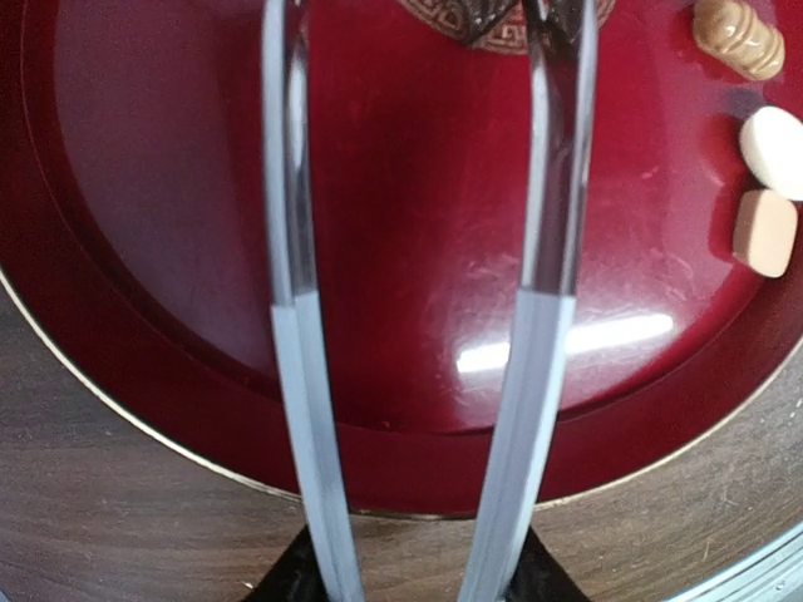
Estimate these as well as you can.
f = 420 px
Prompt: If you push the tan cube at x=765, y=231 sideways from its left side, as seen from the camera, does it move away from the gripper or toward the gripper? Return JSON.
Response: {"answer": "away from the gripper"}

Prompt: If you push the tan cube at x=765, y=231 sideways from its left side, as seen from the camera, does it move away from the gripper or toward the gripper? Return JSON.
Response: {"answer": "away from the gripper"}

